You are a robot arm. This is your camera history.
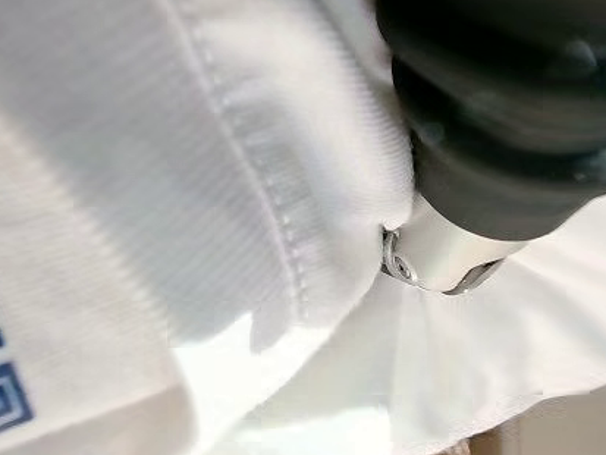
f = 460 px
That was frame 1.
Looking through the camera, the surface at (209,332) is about 2.9 inches away.
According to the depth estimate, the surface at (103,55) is 2.4 inches from the camera.
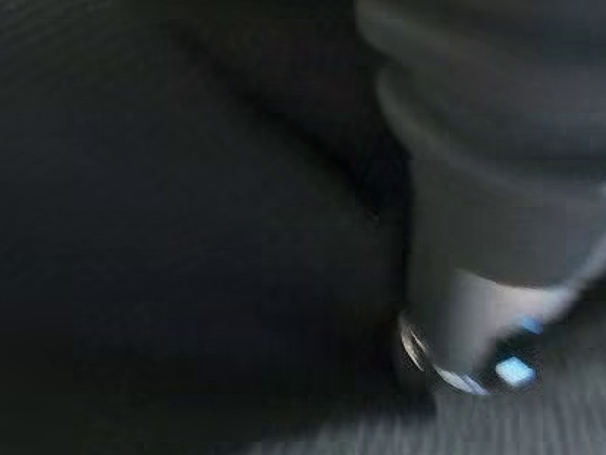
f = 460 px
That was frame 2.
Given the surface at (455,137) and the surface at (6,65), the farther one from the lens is the surface at (6,65).
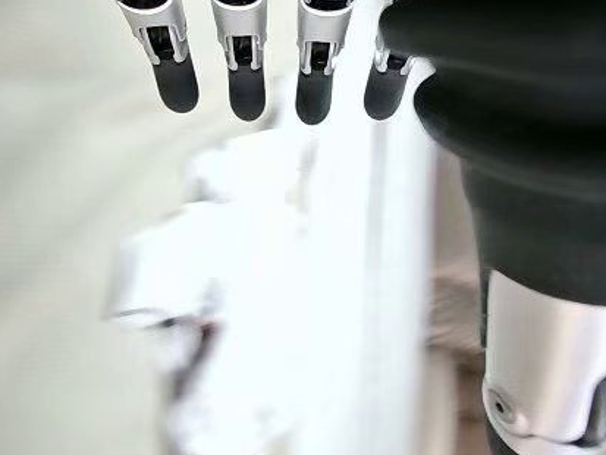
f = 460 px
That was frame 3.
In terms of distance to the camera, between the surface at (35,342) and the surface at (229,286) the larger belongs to the surface at (229,286).
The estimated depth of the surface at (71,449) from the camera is 13.5 inches.
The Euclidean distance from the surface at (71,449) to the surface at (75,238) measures 6.2 inches.
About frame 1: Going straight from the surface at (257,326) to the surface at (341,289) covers 0.6 inches.
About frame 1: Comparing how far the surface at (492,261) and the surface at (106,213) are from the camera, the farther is the surface at (492,261).
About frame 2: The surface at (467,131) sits 2.5 inches from the camera.
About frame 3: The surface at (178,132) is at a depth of 16.2 inches.
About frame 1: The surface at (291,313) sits 3.1 inches from the camera.
